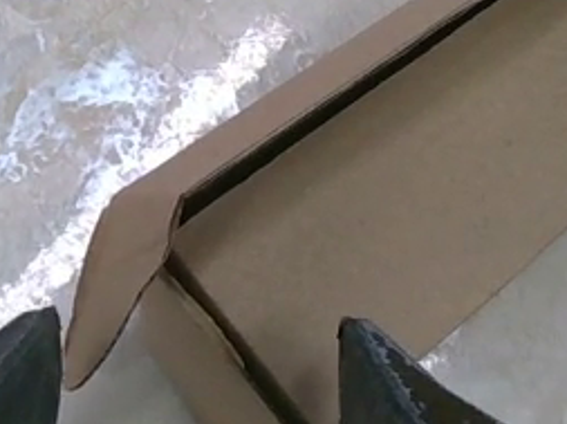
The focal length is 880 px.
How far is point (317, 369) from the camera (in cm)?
16.8
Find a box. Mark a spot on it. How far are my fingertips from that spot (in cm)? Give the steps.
Where the fingertips would meet: at (196, 333), depth ≈ 14.8 cm
Box: at (413, 169), depth ≈ 18.1 cm
Ahead = object depth - fingertip depth = 18.1 - 14.8 = 3.3 cm
Right of the fingertips ≈ 4.3 cm
Down from the fingertips ≈ -2.8 cm
Total distance = sqrt(ahead^2 + right^2 + down^2) = sqrt(3.3^2 + 4.3^2 + (-2.8)^2) = 6.1 cm
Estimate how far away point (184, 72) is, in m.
0.282
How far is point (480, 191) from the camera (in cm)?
18.2
